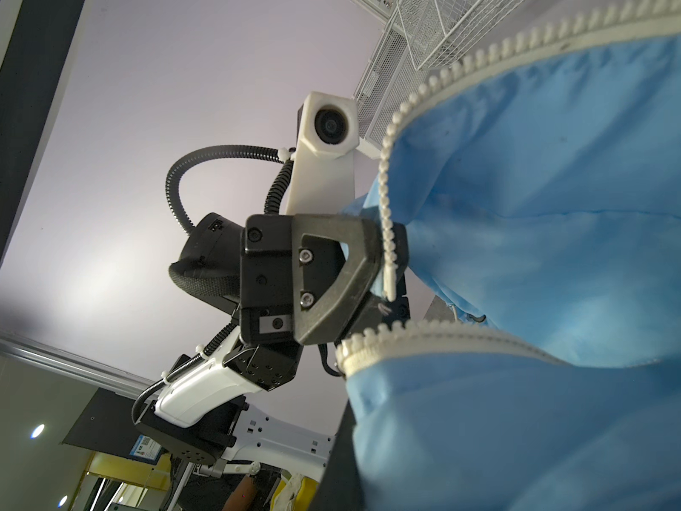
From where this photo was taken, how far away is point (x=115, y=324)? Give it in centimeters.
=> 75.0 cm
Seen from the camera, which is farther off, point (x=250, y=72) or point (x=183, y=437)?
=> point (x=250, y=72)
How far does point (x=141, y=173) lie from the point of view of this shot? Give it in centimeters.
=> 68.0 cm
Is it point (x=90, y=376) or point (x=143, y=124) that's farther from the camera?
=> point (x=90, y=376)
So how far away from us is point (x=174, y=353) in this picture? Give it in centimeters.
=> 77.4 cm
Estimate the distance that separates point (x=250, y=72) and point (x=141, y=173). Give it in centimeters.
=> 32.0 cm
